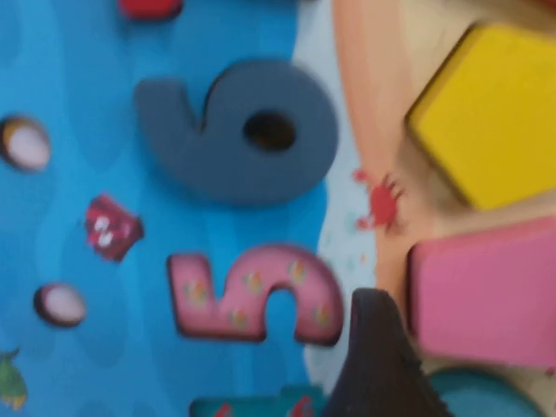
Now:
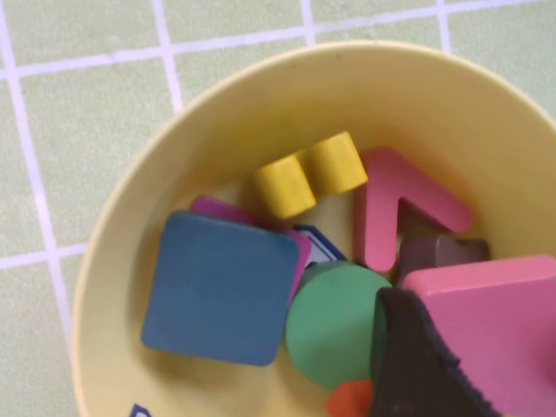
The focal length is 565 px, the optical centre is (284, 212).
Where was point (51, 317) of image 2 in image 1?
out of view
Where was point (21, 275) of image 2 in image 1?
out of view
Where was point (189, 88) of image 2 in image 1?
out of view
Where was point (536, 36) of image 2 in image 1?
out of view
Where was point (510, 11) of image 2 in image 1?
out of view
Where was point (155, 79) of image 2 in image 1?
out of view
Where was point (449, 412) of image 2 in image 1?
on the gripper
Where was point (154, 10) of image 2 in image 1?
out of view
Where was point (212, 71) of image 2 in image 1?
out of view
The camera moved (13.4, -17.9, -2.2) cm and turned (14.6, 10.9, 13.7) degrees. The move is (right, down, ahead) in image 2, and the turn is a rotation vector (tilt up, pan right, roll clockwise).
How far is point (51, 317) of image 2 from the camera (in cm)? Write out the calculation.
Same point in image 1: out of view, so can't triangulate
Depth ≈ 14.8 cm
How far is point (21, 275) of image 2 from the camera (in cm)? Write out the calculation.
Same point in image 1: out of view, so can't triangulate
Depth ≈ 14.6 cm
